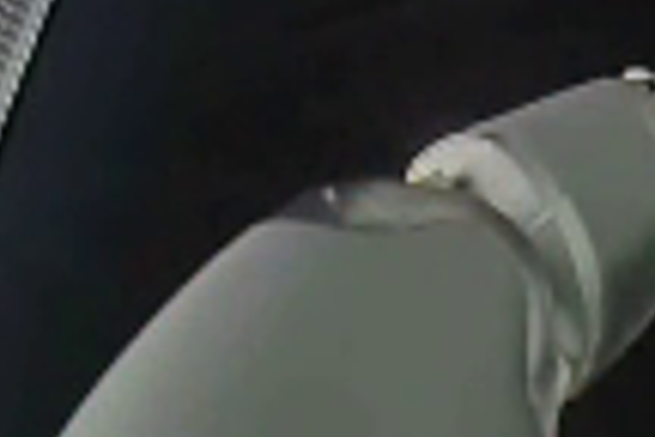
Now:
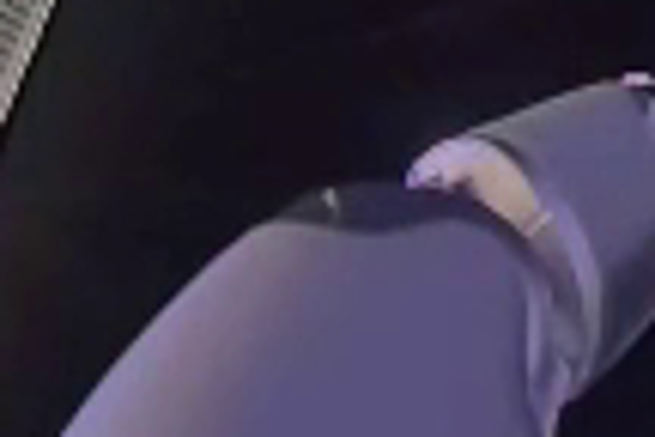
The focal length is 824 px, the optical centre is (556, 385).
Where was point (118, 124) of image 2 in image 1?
[119, 119]
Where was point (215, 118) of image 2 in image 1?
[217, 109]
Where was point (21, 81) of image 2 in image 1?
[21, 81]
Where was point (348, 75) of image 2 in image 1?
[350, 61]
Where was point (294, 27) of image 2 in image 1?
[294, 15]
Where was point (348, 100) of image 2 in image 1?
[350, 86]
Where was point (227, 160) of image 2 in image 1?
[230, 150]
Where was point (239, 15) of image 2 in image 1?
[239, 5]
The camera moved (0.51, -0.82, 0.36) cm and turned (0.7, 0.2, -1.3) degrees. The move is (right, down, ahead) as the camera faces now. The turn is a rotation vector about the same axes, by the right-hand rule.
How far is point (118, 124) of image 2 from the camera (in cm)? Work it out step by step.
Match in image 1: (119, 119)
Lens distortion: too large to triangulate
Depth by eye ≈ 124.7 cm
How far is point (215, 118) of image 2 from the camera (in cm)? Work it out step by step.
Match in image 1: (217, 109)
Lens distortion: too large to triangulate
Depth by eye ≈ 112.9 cm
